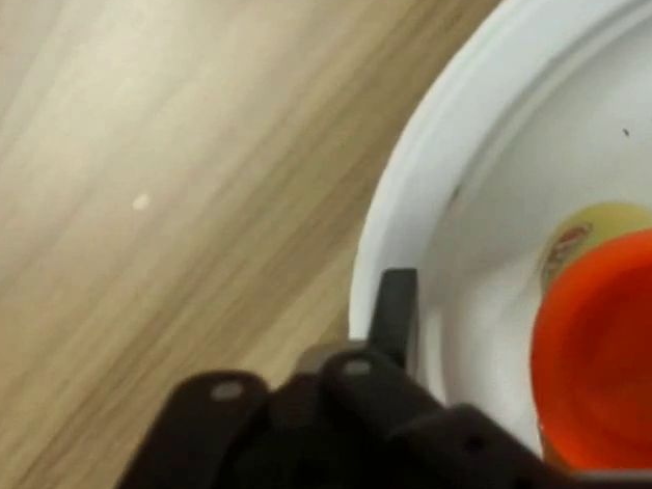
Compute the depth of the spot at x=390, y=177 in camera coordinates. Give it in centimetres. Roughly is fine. 16 cm
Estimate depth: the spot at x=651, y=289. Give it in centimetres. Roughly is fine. 13 cm
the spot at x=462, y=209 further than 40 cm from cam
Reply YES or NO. NO
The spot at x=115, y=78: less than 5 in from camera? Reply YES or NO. NO
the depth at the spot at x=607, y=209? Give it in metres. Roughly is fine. 0.17 m
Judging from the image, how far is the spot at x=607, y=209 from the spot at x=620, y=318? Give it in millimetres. 50 mm
